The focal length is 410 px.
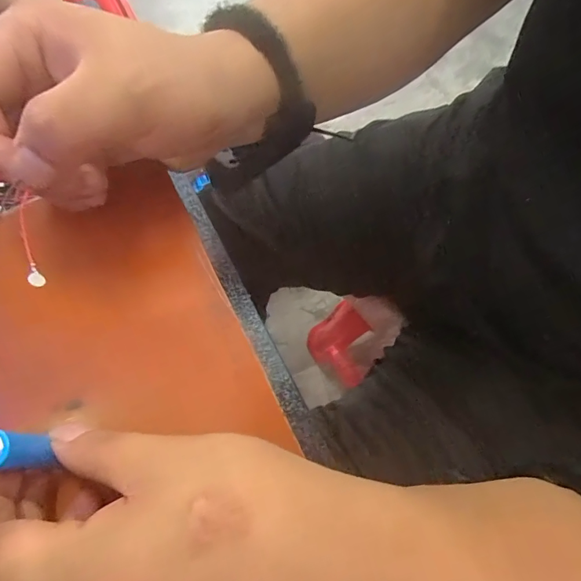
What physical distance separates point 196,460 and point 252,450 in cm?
2.1

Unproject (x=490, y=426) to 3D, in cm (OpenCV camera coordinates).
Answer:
(19.4, 13.4, 38.3)

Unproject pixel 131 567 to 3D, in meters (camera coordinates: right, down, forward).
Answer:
(-0.046, 0.080, 0.108)

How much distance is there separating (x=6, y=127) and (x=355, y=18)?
18.8 centimetres

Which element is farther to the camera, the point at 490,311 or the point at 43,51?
the point at 490,311

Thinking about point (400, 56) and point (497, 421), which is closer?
point (400, 56)

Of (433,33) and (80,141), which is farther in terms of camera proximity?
(433,33)

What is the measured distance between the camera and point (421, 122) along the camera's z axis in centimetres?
49.4

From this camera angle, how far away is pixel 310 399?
0.985 meters

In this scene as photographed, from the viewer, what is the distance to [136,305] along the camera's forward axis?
21.1cm

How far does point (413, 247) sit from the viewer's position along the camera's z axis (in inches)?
20.41

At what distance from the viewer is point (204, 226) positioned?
350mm

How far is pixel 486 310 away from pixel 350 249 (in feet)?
0.573

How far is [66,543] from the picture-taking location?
11.2 cm

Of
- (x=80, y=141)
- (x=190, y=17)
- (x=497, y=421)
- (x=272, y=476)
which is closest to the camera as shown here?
(x=272, y=476)

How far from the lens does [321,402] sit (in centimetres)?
98.4

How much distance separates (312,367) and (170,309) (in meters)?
0.829

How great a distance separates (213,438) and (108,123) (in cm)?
12.4

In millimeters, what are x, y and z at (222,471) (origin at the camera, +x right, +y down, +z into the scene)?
(-23, 63, 132)

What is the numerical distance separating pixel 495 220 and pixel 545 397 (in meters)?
0.173

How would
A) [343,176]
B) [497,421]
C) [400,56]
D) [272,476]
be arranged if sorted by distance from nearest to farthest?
[272,476] → [400,56] → [497,421] → [343,176]

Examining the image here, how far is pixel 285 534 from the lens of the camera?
119 millimetres

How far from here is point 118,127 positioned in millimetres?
167
